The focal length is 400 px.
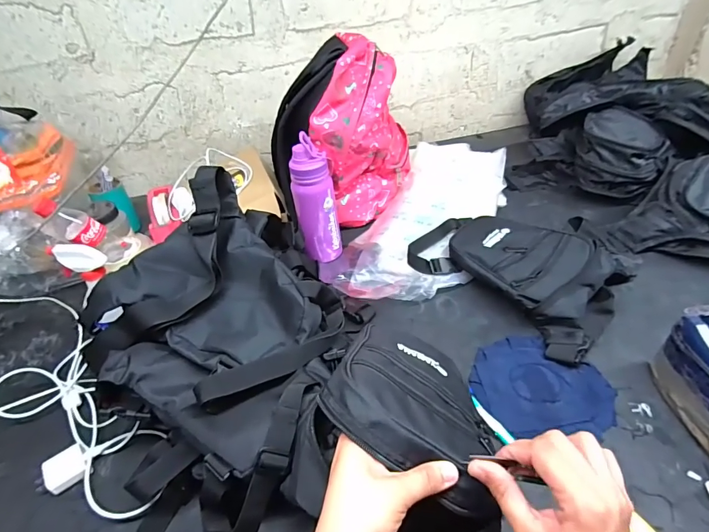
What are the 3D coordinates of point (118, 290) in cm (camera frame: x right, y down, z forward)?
(-29.6, 3.1, 50.2)

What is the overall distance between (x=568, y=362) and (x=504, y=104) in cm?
96.1

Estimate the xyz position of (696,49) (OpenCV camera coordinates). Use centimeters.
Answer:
(102.1, -64.7, 119.8)

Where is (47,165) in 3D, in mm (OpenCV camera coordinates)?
(-579, -190, 754)

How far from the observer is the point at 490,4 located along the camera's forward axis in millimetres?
1083

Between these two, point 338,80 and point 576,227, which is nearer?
point 338,80

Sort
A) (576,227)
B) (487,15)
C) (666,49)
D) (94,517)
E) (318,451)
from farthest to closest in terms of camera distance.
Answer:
1. (666,49)
2. (487,15)
3. (576,227)
4. (94,517)
5. (318,451)

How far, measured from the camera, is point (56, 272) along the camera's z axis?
83.3 centimetres

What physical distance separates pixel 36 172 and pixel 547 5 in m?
1.302

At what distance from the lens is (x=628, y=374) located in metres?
0.571

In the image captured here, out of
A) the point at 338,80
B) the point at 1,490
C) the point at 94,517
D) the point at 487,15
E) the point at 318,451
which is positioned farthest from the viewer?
the point at 487,15

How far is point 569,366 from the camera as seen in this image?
0.571 meters

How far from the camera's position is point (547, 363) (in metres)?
0.574

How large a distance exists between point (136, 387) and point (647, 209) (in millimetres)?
893

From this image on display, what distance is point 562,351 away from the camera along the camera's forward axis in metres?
0.572

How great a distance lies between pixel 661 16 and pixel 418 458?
5.008 ft

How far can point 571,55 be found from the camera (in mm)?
1200

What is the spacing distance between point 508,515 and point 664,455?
0.339 m

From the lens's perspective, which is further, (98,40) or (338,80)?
(98,40)

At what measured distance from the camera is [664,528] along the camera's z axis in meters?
0.415

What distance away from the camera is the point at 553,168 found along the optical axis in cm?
95.7

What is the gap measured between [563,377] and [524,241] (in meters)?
0.250

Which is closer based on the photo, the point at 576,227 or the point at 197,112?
the point at 576,227
